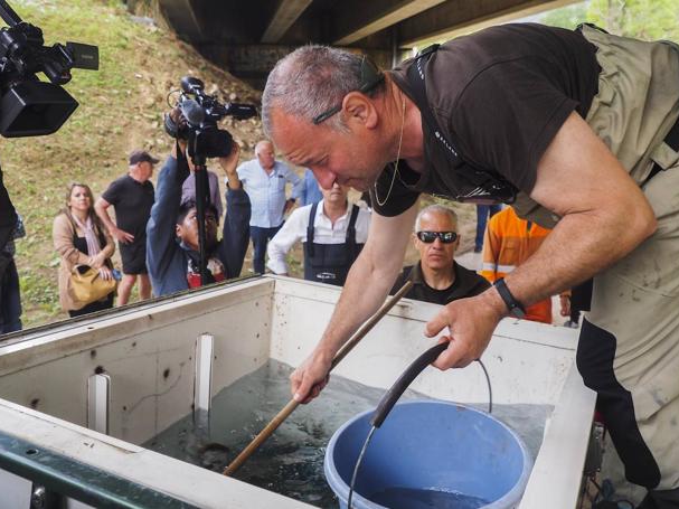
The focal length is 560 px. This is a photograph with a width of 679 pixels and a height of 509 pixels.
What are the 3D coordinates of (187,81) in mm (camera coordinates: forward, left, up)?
(3043, 831, 947)

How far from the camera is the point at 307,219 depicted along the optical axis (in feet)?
12.6

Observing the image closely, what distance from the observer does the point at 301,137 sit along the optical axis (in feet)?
4.53

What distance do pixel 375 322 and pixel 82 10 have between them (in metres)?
11.4

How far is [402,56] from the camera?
10.3 m

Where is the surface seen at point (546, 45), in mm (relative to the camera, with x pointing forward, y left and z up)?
(1250, -463, 468)

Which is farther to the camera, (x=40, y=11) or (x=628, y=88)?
(x=40, y=11)

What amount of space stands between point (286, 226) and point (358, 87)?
103 inches

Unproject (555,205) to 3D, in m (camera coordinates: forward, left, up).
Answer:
(1.13, -0.44, 0.10)

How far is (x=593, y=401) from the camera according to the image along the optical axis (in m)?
1.43

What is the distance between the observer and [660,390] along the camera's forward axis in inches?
51.7

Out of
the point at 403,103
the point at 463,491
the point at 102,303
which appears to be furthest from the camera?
the point at 102,303

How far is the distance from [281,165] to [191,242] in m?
2.29

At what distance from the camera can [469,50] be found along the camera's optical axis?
4.01 ft

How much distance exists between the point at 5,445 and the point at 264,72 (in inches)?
435

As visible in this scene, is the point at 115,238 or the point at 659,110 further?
the point at 115,238

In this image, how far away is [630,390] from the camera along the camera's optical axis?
1.36m

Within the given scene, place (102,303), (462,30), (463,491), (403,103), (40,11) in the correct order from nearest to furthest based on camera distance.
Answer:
(403,103) → (463,491) → (102,303) → (462,30) → (40,11)

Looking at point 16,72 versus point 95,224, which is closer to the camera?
point 16,72

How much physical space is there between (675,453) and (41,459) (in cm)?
136

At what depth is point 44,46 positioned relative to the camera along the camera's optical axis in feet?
5.65

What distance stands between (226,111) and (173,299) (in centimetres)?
118

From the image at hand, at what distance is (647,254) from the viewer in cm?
129
